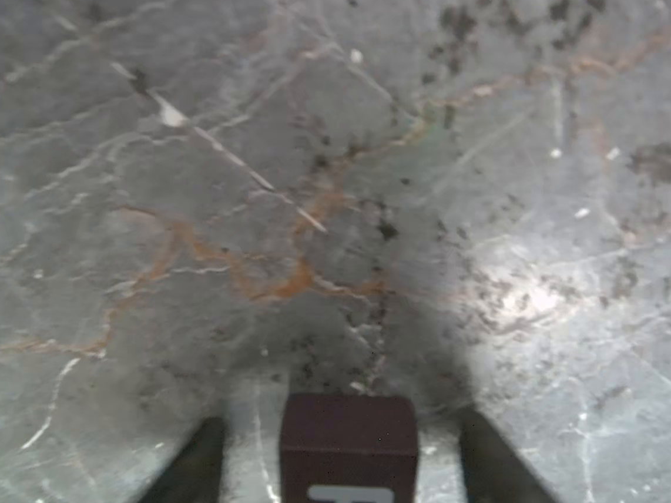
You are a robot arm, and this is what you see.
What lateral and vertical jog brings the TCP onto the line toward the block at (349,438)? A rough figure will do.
1 millimeter right / 12 millimeters up

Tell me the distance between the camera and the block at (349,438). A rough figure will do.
83 millimeters

